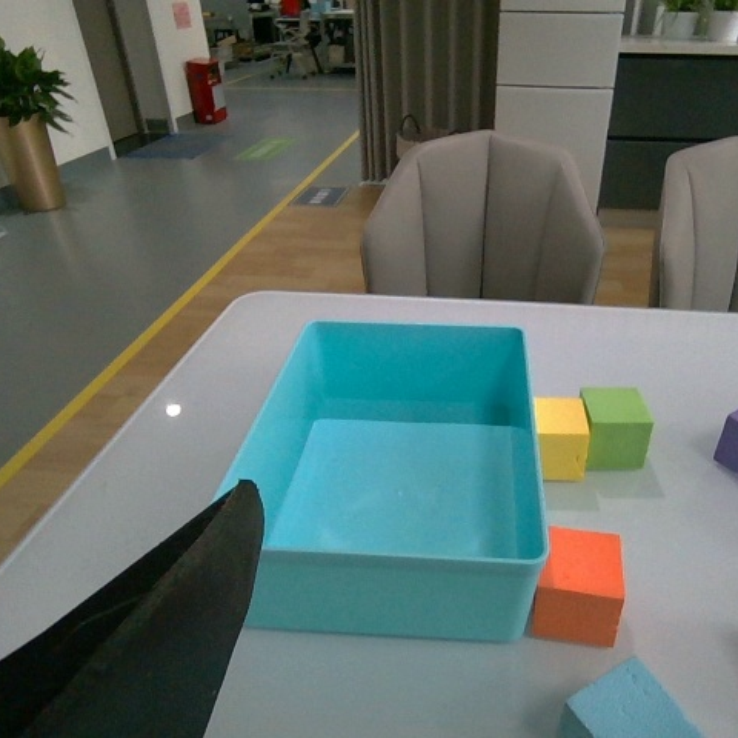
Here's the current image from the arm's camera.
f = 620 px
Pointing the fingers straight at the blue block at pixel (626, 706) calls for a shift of 0.096 metres right and 0.274 metres down.
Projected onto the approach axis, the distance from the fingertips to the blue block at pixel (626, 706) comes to 0.134 metres.
